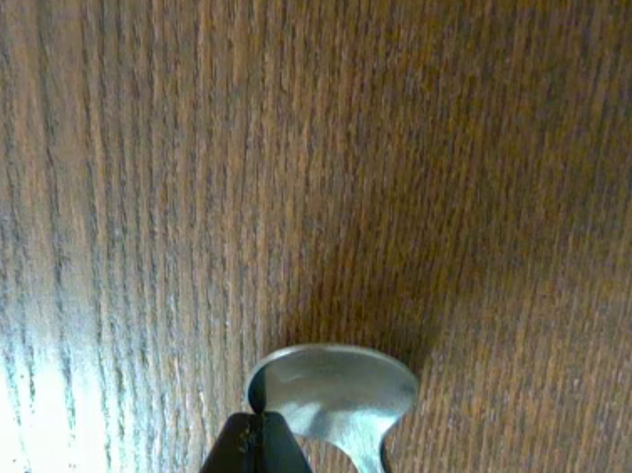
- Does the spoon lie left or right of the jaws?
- Right.
